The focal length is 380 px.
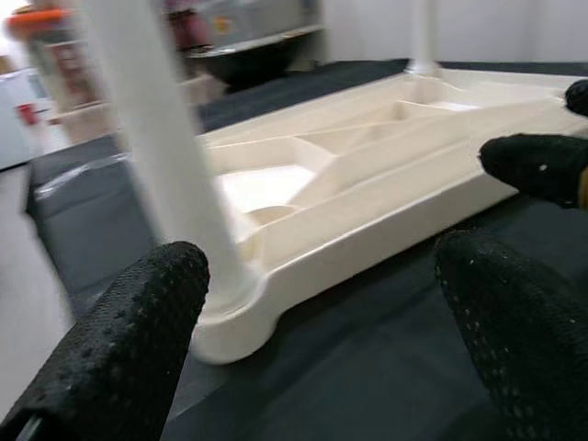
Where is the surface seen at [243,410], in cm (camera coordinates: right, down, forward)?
(-2.8, 9.5, 18.6)

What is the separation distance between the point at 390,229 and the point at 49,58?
121.6 centimetres

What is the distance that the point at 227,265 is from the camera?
0.648ft

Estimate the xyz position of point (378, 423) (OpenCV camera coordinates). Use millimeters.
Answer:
(35, 92, 168)

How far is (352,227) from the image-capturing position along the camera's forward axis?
0.231 meters

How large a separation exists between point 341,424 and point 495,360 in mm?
120

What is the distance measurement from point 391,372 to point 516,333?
0.439ft

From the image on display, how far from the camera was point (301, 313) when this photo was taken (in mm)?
232

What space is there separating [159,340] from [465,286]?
6.5cm

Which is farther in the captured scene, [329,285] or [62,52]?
[62,52]

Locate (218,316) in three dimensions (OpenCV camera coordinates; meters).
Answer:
(-0.044, 0.052, 0.200)

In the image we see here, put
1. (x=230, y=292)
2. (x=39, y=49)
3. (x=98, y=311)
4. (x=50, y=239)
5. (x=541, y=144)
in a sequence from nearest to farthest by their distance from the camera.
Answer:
(x=98, y=311)
(x=541, y=144)
(x=230, y=292)
(x=50, y=239)
(x=39, y=49)

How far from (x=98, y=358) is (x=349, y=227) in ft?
0.605

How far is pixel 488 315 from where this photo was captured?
7.6 centimetres

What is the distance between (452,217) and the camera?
26.0 cm

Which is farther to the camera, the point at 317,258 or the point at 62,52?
the point at 62,52

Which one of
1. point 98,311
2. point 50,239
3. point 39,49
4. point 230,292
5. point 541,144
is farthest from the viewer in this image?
point 39,49

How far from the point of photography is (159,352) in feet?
0.229

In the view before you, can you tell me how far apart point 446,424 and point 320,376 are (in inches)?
2.45

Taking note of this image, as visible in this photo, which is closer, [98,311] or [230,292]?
[98,311]

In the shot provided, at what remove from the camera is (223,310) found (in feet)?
0.661

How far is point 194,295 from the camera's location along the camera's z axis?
90 mm

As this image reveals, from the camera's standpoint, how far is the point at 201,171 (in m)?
0.178
